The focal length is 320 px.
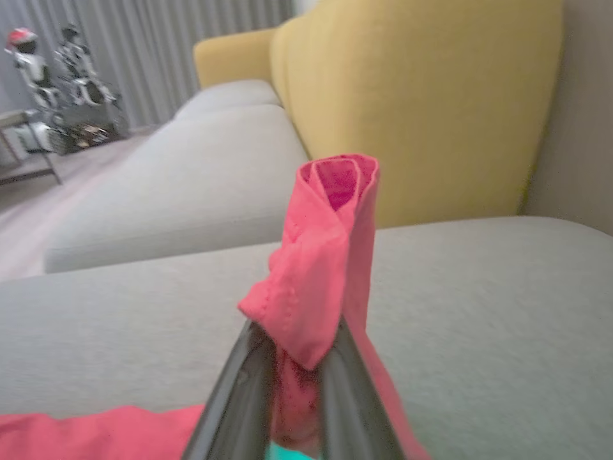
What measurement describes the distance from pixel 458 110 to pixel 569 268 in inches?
9.77

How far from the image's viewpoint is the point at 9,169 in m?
2.499

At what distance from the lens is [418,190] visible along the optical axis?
506 millimetres

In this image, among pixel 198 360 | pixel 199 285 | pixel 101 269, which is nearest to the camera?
pixel 198 360

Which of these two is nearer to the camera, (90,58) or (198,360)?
(198,360)

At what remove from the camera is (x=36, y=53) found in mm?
2835

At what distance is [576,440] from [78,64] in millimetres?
3717

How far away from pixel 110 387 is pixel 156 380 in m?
0.036

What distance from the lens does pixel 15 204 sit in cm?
176.6

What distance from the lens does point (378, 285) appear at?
30.2 centimetres

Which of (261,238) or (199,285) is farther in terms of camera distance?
(261,238)

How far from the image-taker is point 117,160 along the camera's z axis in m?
2.355

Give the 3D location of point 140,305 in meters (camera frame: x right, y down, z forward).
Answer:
(-0.169, 0.077, 0.308)

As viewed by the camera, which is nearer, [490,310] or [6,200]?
[490,310]

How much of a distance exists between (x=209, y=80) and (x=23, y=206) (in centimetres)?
162.8

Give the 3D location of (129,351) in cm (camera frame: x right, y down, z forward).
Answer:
(-15.1, 10.3, 25.4)

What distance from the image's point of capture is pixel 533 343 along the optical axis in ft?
0.772

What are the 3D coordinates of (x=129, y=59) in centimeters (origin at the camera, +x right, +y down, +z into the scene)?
(-174.2, -168.0, 312.7)

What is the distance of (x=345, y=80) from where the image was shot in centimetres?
47.6

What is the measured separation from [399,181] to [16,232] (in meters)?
1.801

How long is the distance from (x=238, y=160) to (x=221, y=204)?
7.71 inches

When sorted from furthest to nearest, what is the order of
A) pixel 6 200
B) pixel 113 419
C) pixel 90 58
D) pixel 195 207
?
pixel 90 58
pixel 6 200
pixel 195 207
pixel 113 419

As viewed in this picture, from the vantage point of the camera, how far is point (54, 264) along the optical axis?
542mm
